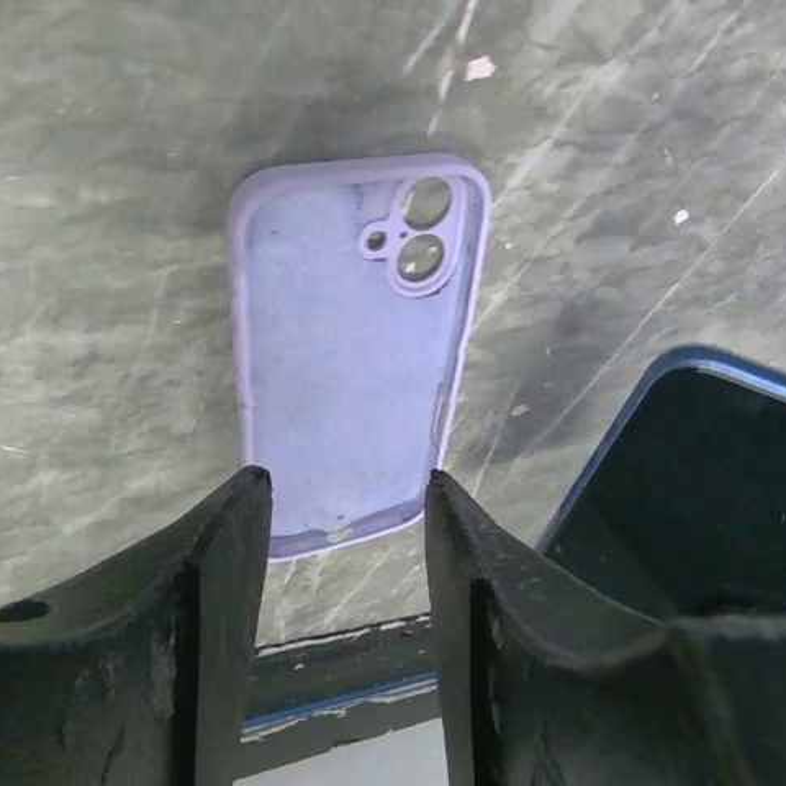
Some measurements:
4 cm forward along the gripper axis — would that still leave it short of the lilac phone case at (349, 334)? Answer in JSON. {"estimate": true}
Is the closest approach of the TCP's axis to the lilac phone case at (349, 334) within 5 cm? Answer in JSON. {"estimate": true}
